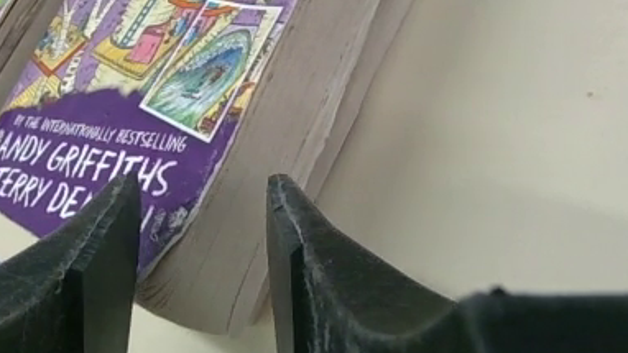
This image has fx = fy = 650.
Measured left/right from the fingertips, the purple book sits 2 centimetres left.
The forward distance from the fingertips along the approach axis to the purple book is 5 centimetres.
